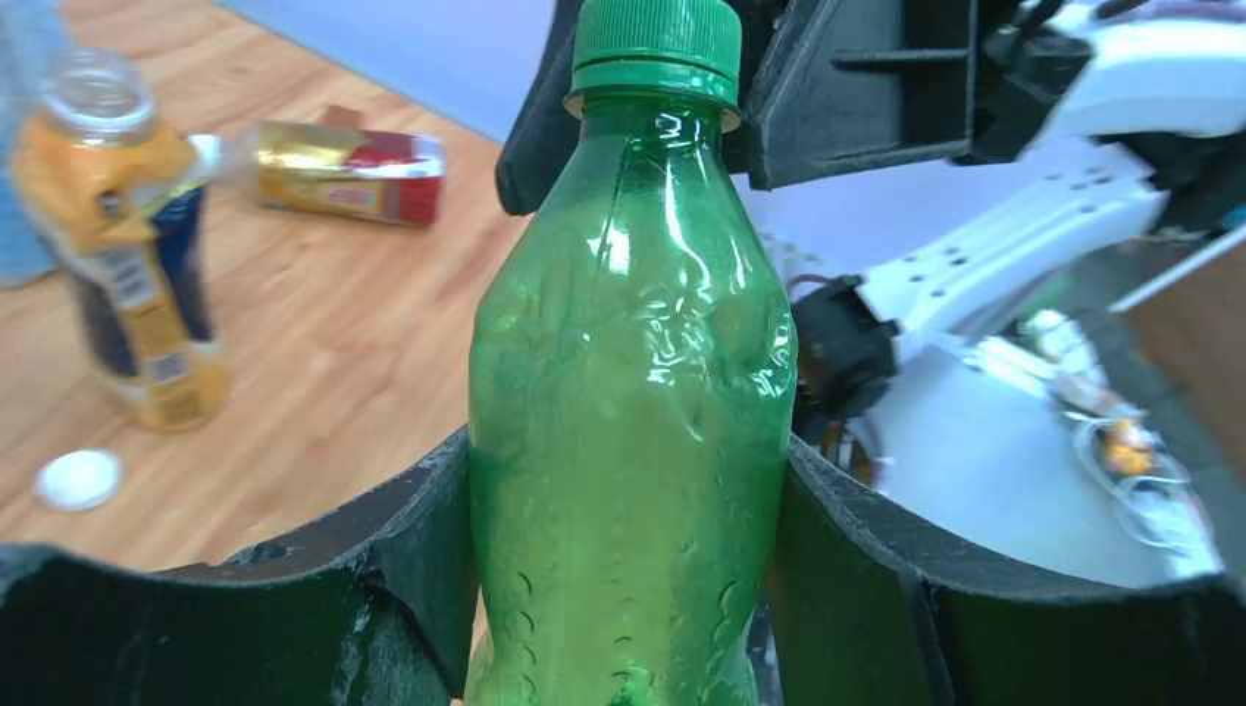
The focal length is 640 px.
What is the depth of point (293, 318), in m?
0.45
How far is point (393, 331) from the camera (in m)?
0.48
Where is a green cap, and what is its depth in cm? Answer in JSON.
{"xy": [651, 43], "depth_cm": 10.0}
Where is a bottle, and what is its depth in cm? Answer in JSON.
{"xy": [634, 368], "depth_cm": 9.5}
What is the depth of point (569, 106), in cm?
11.3
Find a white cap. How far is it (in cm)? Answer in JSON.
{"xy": [80, 478], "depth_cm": 32.8}
